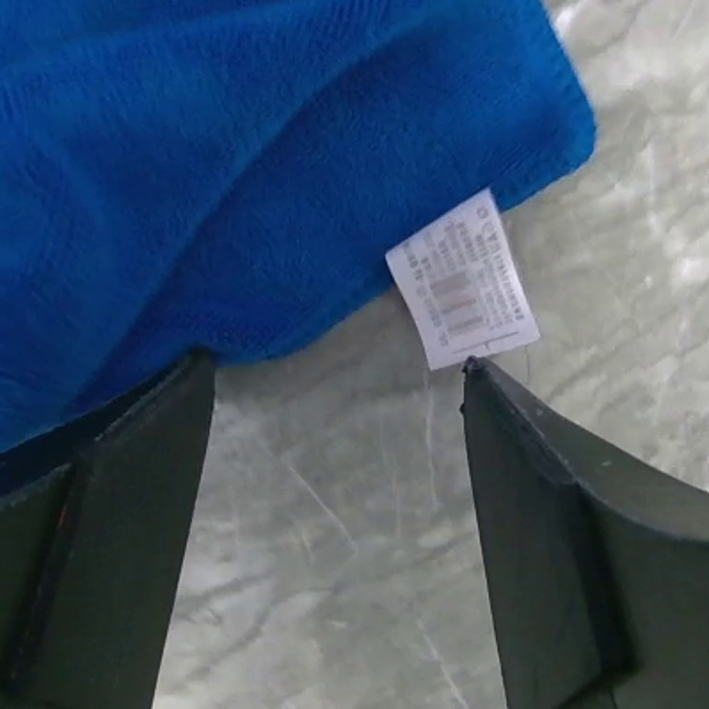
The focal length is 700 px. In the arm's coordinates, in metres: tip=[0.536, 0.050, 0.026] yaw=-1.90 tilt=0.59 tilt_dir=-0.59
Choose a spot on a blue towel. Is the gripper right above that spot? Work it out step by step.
Blue towel: pixel (119, 127)
Going straight down, the gripper lands at: (330, 351)
Offset right in the image ≈ -0.040 m
Offset up in the image ≈ 0.051 m
Image right, in the arm's axes = (cos(yaw), sin(yaw)) = (cos(-1.90), sin(-1.90)) = (-0.323, -0.946)
Image up, in the arm's axes = (-sin(yaw), cos(yaw)) = (0.946, -0.323)
Move = offset right × image right + offset up × image up = -0.040 × (-0.323, -0.946) + 0.051 × (0.946, -0.323) = (0.061, 0.021) m
Goal = tip + move = (0.536, 0.050) + (0.061, 0.021) = (0.597, 0.071) m
Distance to move = √(0.061² + 0.021²) = 0.065 m
Lined up (within 0.02 m)? 0.065 ≥ 0.02, so no
